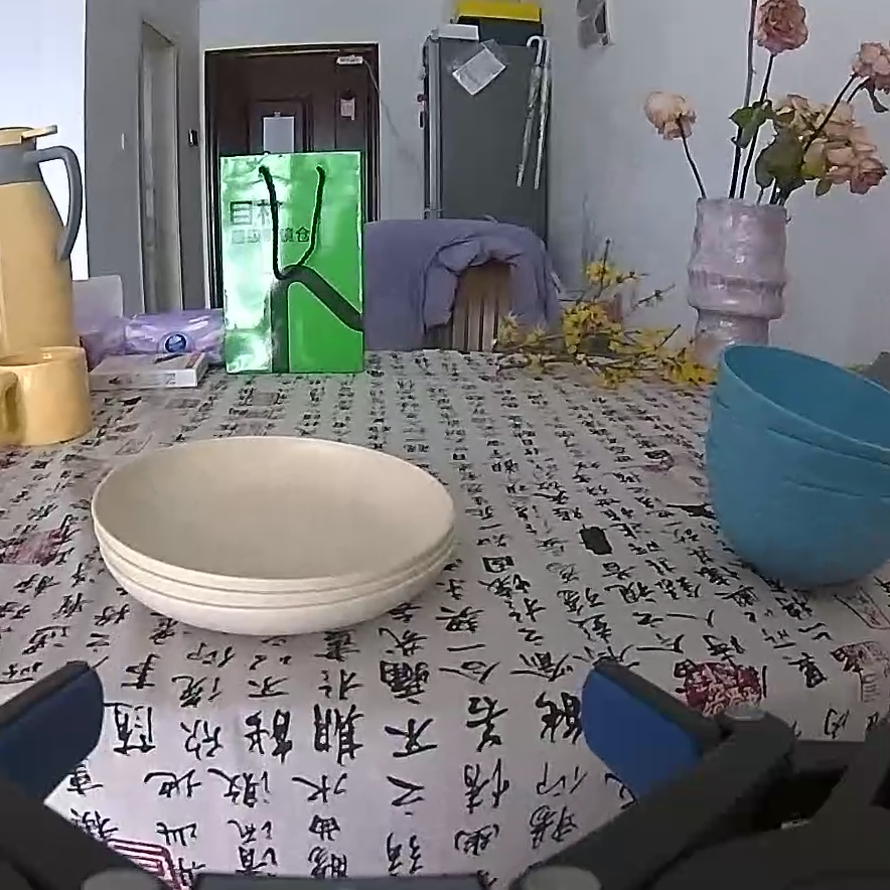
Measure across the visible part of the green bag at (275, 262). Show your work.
Physical size: about 17.0 cm
Edges: (221, 263), (361, 262)
Apparent size = sqrt((361 - 221)^2 + (263 - 262)^2) = 140 px
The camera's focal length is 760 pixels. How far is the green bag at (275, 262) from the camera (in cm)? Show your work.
Depth = focal length * physical size / apparent size = 760 * 17.0 / 140 = 92.3 cm
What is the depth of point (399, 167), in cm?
476.1
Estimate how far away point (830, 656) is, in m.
0.311
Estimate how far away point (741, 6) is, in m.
1.284
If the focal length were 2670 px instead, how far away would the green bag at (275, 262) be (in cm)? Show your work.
Depth = focal length * physical size / apparent size = 2670 * 17.0 / 140 = 324.2 cm
